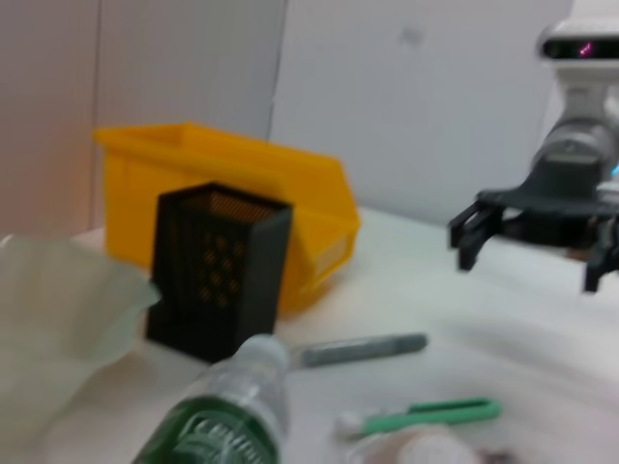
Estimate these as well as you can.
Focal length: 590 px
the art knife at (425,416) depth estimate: 0.372 m.
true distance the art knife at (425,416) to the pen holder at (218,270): 0.161 m.
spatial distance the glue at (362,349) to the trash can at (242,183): 0.163 m.
